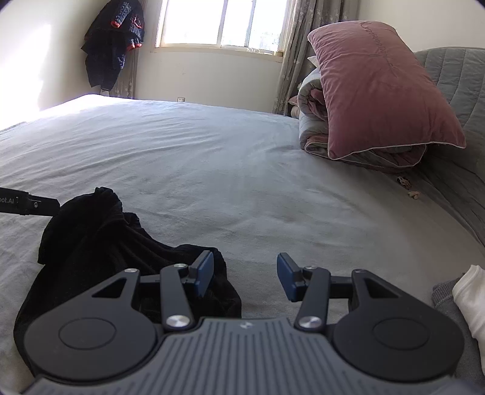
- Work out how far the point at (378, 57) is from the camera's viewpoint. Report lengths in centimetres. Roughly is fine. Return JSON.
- {"result_cm": 46}
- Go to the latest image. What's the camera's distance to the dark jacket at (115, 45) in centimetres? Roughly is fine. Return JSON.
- {"result_cm": 153}
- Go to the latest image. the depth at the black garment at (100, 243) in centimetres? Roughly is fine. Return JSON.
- {"result_cm": 24}
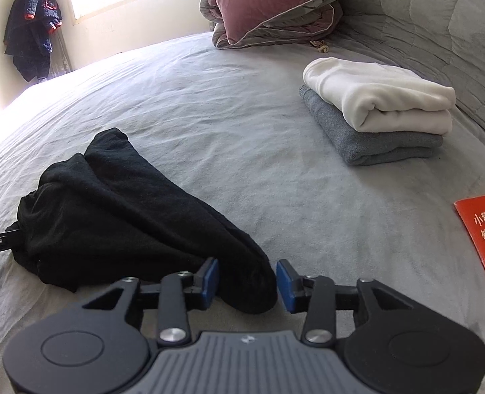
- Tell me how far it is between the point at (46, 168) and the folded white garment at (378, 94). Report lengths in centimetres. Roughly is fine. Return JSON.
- {"result_cm": 53}
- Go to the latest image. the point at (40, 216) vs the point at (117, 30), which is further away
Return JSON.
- {"result": "point at (117, 30)"}
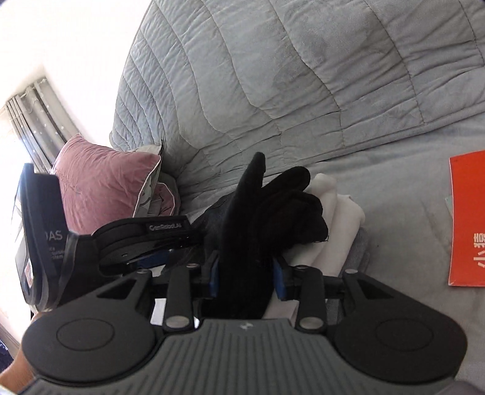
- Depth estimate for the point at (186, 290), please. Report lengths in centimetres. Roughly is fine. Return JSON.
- {"result_cm": 8}
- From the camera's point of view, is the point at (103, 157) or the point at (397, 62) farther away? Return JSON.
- {"result": "point at (103, 157)"}
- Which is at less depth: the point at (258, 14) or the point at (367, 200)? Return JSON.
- {"result": "point at (367, 200)"}
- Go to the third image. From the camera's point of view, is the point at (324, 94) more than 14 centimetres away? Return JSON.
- {"result": true}
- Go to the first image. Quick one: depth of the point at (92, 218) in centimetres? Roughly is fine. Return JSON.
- {"result_cm": 25}
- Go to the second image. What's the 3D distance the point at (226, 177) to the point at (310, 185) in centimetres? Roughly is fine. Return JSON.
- {"result_cm": 9}
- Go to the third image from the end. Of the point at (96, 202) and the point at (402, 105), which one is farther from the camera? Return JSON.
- {"result": "point at (402, 105)"}
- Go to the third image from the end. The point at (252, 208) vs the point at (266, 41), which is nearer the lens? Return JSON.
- {"result": "point at (252, 208)"}
